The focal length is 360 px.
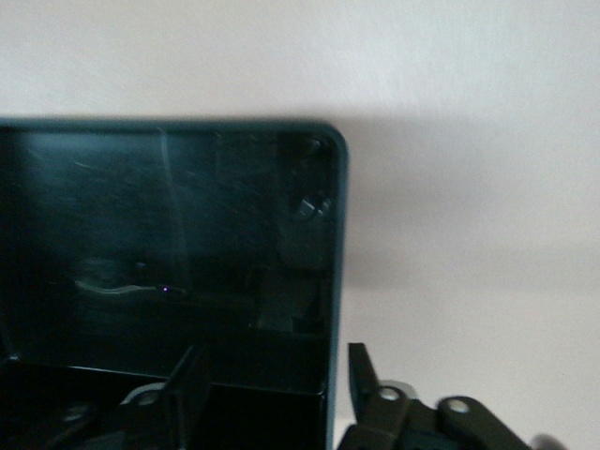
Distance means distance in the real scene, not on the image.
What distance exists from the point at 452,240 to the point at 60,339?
30.5 cm

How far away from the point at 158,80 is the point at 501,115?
0.227 meters

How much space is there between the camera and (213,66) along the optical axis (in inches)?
9.48

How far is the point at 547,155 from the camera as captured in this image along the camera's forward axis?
0.754ft

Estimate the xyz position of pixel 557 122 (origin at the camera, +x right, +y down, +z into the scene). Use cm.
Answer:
(15.8, -6.5, 22.3)

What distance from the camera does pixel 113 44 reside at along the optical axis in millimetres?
245

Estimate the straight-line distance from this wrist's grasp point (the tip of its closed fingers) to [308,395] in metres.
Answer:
0.113

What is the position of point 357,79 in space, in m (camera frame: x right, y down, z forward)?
(0.035, -0.094, 0.231)

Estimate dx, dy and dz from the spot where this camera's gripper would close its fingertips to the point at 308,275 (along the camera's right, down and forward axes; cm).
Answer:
(1.5, -2.8, 7.5)

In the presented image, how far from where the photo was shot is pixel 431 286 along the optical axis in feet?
0.883

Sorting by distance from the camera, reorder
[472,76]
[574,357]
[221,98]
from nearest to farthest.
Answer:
[472,76] → [221,98] → [574,357]

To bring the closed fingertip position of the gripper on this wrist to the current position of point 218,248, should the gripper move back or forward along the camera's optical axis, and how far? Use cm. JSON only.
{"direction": "forward", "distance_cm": 7.4}

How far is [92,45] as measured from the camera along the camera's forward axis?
24.7cm

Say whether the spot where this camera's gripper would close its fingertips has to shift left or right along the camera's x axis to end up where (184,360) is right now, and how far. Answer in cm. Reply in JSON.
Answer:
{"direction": "left", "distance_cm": 3.5}

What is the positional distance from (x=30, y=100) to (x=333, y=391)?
298 millimetres

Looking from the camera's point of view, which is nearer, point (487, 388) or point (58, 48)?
point (58, 48)

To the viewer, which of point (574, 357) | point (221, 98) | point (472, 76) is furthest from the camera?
point (574, 357)

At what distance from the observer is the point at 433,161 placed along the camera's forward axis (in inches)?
9.49

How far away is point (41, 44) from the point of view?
252 millimetres

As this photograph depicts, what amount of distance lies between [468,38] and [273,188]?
0.485 ft

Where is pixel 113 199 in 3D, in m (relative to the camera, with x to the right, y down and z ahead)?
(-0.124, -0.018, 0.237)

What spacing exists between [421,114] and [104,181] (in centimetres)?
21.0

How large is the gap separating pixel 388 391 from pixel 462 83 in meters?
0.193

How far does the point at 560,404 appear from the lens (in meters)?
0.286

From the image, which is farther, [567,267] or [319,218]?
[567,267]

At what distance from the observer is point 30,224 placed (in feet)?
0.823
